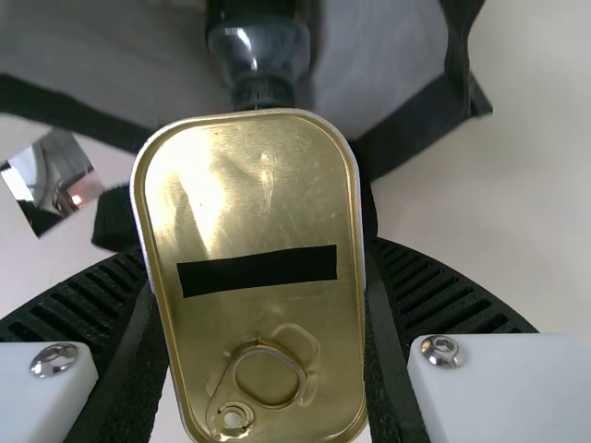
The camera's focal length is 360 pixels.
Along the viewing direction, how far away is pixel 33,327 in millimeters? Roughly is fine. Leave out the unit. 74
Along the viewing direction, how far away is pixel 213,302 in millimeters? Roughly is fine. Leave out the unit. 94
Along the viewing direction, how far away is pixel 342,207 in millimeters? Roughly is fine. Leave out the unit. 93
